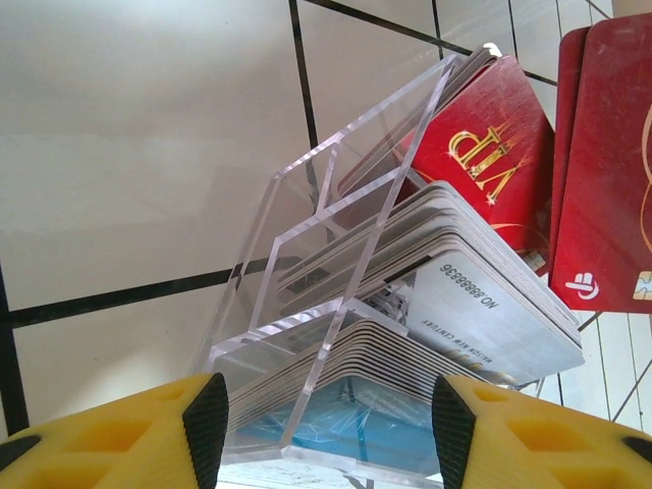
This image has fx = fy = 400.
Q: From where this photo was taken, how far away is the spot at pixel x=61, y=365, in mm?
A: 96 mm
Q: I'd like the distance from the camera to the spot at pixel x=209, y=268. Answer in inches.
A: 4.8 in
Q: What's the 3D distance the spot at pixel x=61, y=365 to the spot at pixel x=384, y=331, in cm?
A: 7.7 cm
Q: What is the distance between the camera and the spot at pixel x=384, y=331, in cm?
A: 8.9 cm
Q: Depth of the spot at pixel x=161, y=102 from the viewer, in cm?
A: 11.6 cm
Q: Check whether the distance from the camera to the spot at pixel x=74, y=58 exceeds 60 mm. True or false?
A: true
